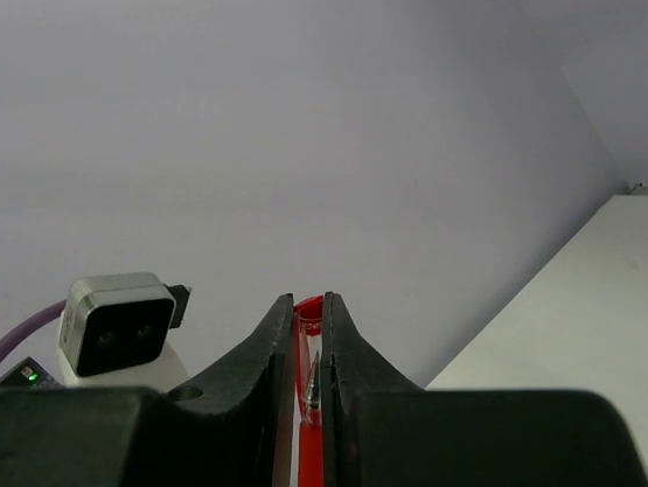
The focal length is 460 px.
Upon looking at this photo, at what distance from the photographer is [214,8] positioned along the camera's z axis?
0.550 meters

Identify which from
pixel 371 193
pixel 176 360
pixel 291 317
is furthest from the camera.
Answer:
pixel 371 193

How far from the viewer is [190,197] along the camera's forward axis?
565mm

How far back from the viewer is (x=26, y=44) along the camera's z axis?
50.2cm

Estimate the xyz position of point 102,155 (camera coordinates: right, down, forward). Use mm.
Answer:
(-255, -101, 531)

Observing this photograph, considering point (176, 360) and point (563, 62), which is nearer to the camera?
point (176, 360)

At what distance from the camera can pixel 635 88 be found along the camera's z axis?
59.4 centimetres

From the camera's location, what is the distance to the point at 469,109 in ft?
2.123

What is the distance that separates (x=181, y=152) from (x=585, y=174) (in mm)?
595

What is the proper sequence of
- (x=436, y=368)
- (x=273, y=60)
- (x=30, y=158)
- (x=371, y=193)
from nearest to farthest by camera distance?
(x=30, y=158), (x=273, y=60), (x=371, y=193), (x=436, y=368)

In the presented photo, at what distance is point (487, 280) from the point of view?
681 millimetres

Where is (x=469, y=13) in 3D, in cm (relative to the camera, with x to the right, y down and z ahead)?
(20.2, -31.8, 63.4)

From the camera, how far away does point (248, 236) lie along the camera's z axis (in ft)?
1.930

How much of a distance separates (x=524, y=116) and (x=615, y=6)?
17.0 centimetres

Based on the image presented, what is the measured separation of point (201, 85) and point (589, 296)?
54.2cm

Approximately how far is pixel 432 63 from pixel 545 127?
203mm

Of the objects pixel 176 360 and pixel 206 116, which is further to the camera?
pixel 206 116

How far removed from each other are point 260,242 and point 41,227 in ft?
0.822

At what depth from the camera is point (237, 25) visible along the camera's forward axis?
22.04 inches

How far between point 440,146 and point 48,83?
0.488 m

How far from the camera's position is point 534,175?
0.683m

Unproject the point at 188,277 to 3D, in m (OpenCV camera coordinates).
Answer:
(-0.167, 0.042, 0.571)
